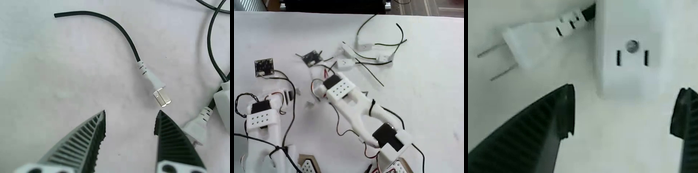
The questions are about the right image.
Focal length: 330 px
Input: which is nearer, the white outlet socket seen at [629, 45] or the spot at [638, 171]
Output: white outlet socket seen at [629, 45]
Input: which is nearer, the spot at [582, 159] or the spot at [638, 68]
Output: spot at [638, 68]
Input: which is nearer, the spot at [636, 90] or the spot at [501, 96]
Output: spot at [636, 90]
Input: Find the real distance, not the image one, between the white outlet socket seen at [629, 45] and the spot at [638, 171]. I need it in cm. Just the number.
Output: 6.9
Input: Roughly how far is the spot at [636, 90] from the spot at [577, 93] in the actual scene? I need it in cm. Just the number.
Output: 3.4
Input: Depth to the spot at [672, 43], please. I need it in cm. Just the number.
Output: 15.8
